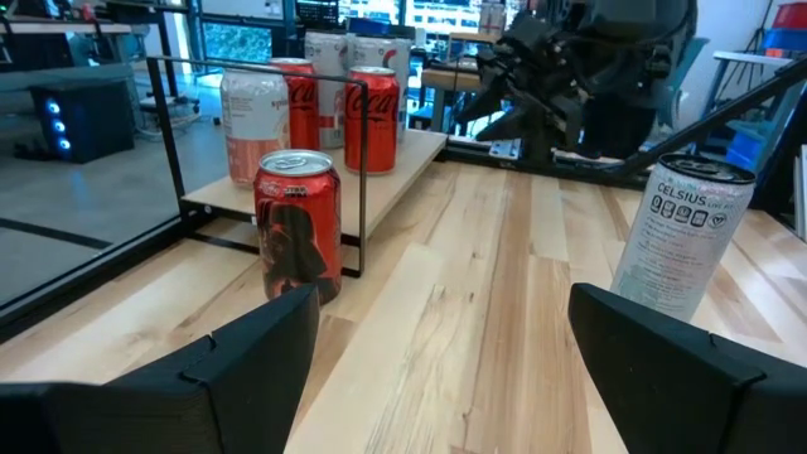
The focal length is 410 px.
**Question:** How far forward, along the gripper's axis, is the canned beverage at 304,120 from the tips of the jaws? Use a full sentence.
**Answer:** For the fingertips to be even with the canned beverage at 304,120, the arm must advance 41.2 cm.

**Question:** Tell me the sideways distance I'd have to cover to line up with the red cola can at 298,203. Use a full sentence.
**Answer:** Centering the tool tip on the red cola can at 298,203 calls for a sideways translation of 8.6 cm left.

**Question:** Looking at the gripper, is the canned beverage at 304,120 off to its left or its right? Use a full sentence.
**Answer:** Measured against the claw, the canned beverage at 304,120 lies left.

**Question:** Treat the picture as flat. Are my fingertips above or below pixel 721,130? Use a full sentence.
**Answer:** The fingertips appear below pixel 721,130 in the picture.

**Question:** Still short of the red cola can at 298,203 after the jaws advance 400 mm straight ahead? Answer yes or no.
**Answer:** no

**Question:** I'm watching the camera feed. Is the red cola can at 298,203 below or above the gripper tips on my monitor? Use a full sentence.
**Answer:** The red cola can at 298,203 appears above the gripper tips in the frame.

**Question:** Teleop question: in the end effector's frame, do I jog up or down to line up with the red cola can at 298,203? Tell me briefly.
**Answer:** The gripper should go down.

